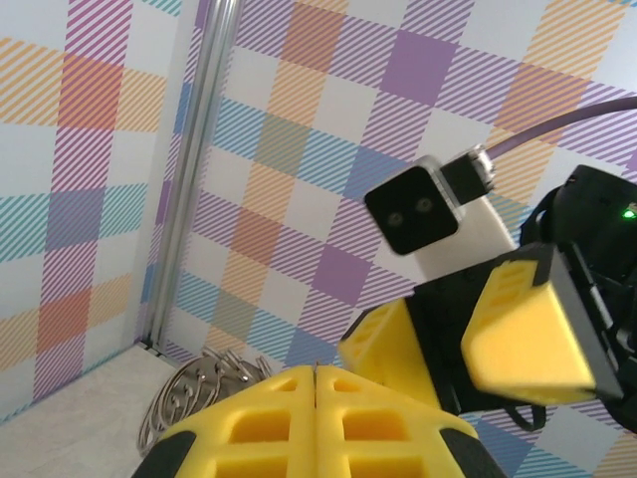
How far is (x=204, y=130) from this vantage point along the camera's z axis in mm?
709

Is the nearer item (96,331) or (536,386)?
(536,386)

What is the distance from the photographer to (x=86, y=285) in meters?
0.632

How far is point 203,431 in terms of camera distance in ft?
0.208

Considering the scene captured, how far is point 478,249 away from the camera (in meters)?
0.200

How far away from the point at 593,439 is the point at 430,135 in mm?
531

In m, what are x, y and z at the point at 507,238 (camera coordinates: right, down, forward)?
(0.097, -0.001, 0.195)

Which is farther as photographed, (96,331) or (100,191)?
(96,331)

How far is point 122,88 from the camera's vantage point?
21.54 inches

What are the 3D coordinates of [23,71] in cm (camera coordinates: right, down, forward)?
(-31.5, -18.4, 42.1)

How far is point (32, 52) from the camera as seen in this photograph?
0.422 metres

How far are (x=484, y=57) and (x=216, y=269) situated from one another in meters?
0.584

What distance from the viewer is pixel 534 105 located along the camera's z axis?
532 mm

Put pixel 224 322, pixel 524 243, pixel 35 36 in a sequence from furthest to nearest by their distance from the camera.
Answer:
1. pixel 224 322
2. pixel 35 36
3. pixel 524 243

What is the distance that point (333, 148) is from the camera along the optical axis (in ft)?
2.116

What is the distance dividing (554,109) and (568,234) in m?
0.386

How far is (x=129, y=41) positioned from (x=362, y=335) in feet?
1.777

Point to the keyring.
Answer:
(194,398)
